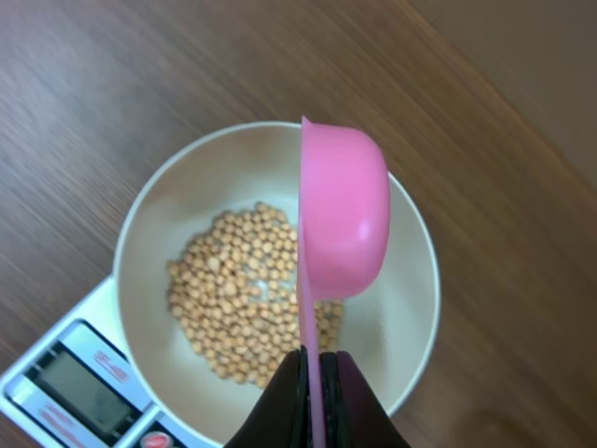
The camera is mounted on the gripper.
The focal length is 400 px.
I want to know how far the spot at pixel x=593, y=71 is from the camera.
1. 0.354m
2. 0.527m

1. 0.354m

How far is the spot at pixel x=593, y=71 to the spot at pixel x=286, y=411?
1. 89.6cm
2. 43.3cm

2. 43.3cm

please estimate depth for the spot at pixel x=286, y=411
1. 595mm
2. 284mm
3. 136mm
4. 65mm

4. 65mm

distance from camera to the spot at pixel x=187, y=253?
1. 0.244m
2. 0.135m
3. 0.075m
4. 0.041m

1. 0.244m

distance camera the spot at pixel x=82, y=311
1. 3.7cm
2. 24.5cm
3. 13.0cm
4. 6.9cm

2. 24.5cm

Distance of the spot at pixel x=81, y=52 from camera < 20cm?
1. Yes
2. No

2. No

